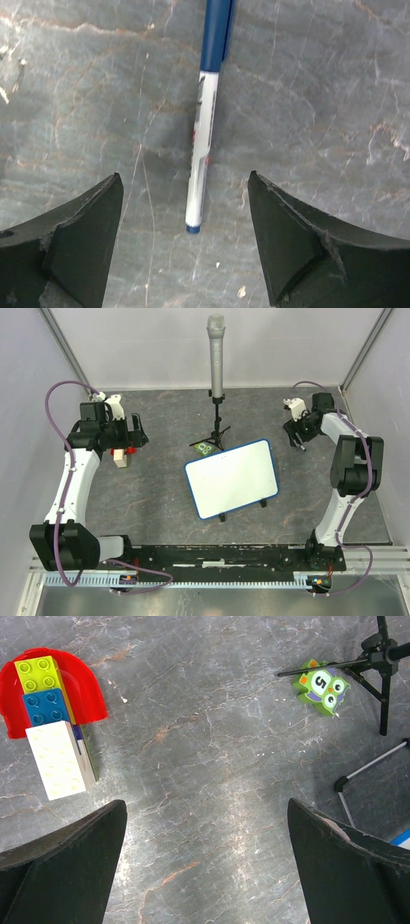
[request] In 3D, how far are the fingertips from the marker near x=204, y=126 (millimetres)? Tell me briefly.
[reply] Roughly 32 mm.
